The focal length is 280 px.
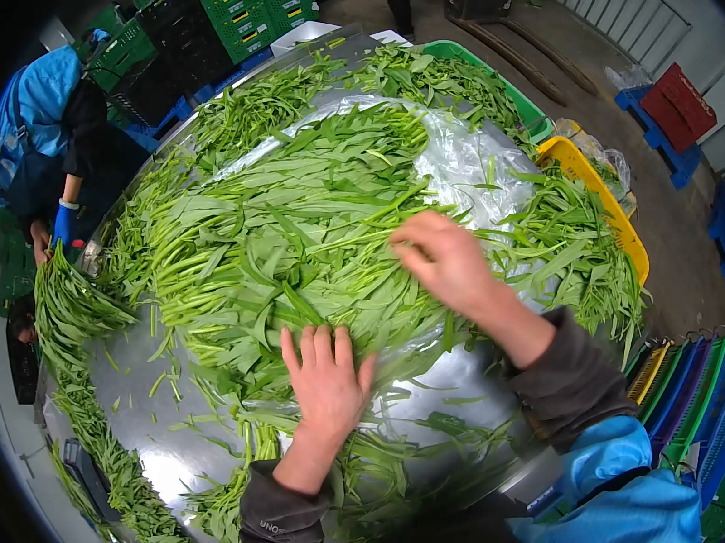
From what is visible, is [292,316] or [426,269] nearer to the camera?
[426,269]

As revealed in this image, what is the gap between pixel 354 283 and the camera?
0.39 m

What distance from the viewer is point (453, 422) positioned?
1.297 feet

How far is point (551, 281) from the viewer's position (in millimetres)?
433

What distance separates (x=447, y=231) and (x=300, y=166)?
0.915ft

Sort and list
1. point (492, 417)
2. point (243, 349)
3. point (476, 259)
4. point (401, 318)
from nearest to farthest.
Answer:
point (476, 259)
point (243, 349)
point (401, 318)
point (492, 417)

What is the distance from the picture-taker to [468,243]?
0.867 feet

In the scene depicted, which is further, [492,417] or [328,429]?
[492,417]

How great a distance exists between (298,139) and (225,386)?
414 mm

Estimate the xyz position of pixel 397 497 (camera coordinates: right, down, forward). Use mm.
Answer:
(50, 403, 372)

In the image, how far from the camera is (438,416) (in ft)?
1.32

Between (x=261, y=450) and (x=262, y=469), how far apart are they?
16.8 cm

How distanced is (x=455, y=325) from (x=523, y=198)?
0.848 feet

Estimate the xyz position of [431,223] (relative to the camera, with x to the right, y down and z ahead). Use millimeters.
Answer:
(71, -51, 282)

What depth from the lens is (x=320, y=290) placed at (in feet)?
1.30

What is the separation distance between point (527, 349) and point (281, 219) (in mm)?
378

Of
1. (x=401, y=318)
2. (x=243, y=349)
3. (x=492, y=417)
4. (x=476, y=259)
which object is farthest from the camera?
(x=492, y=417)

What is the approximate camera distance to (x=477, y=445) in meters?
0.39

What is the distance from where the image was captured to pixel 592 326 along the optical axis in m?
0.40

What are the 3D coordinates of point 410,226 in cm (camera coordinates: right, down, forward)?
(5.2, -4.9, 29.6)

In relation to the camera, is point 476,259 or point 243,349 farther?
point 243,349

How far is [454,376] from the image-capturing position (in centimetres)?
42.3

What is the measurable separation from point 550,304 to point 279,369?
1.531 feet
